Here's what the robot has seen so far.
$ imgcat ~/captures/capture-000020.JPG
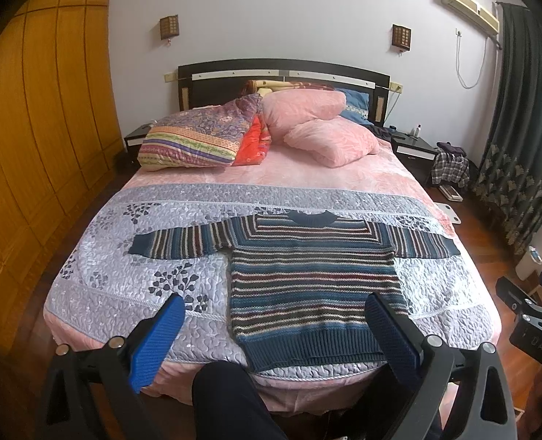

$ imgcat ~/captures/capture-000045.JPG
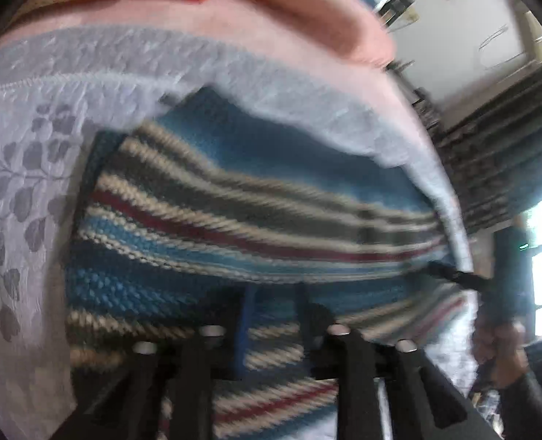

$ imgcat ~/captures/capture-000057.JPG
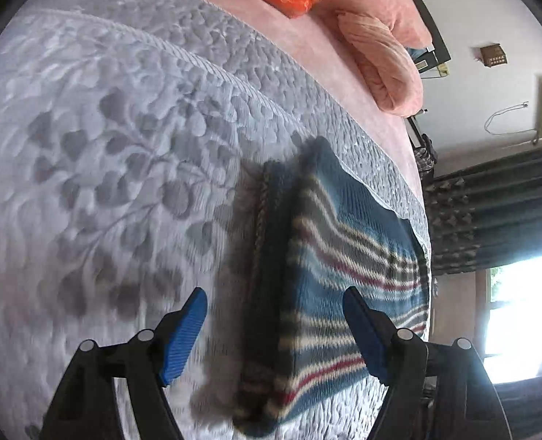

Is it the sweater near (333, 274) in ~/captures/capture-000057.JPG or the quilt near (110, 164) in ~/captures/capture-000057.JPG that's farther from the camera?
The sweater.
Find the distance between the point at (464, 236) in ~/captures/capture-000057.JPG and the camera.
173.1 cm.
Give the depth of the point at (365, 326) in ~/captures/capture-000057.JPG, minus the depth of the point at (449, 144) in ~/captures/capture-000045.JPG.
-167.8 cm.
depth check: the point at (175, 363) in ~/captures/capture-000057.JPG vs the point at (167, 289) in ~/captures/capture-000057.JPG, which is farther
The point at (167, 289) in ~/captures/capture-000057.JPG.
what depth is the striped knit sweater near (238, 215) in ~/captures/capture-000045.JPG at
14.9 cm.
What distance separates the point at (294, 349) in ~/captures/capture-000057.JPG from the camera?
12.8 cm.
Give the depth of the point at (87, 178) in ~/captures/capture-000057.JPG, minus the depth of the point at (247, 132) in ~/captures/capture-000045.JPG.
-9.1 cm.
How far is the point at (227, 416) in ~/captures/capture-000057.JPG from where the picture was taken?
11.7 cm.
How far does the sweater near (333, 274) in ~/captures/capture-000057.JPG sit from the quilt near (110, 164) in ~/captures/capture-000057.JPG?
20.2 cm.
